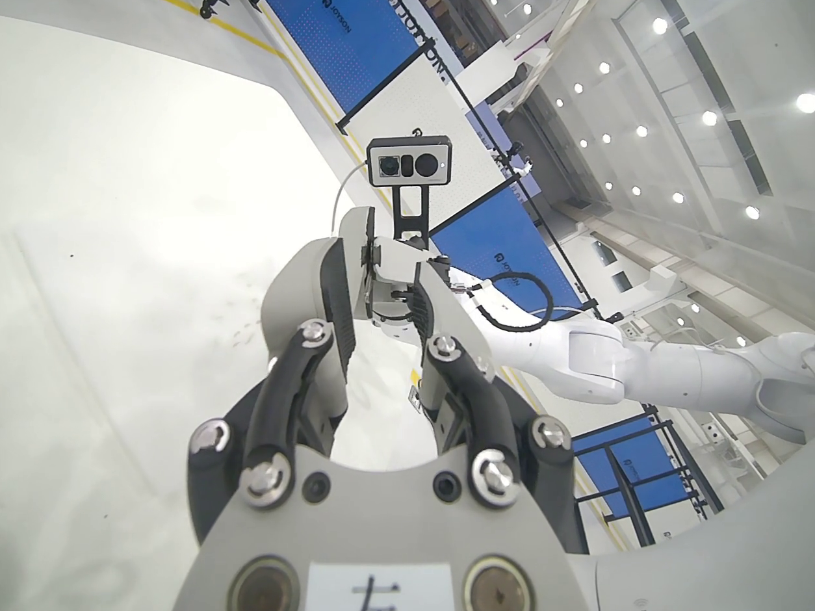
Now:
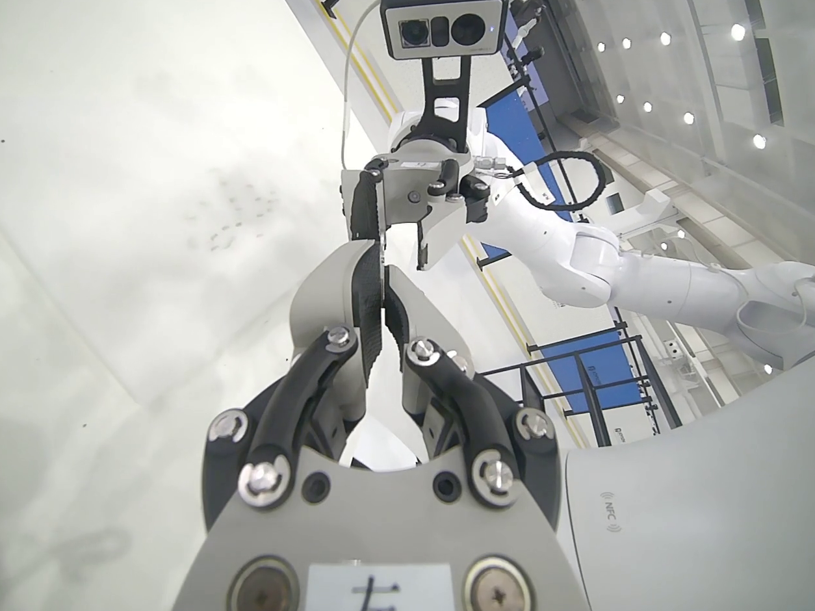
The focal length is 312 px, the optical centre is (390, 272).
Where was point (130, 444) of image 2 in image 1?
[140, 538]
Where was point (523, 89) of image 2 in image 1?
[515, 184]
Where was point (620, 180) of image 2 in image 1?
[623, 259]
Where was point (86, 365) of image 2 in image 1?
[111, 455]
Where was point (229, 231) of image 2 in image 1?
[249, 328]
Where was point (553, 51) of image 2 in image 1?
[540, 150]
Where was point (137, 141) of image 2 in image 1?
[179, 252]
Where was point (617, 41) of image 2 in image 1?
[597, 138]
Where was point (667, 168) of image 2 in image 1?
[667, 245]
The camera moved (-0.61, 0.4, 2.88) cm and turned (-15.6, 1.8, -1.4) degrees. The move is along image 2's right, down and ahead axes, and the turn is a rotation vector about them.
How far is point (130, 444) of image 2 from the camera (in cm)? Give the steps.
Match in image 1: (140, 538)
Lens distortion: too large to triangulate
Estimated depth ≈ 17.1 cm
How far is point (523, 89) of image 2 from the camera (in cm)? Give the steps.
Match in image 1: (515, 184)
Lens distortion: small
Corrected for the turn = (515, 184) rotated by (15.6, -1.8, 1.4) degrees = (522, 87)
Shift in y = 87 − 89 = -2 px, too small to triangulate
Estimated depth ≈ 254.2 cm
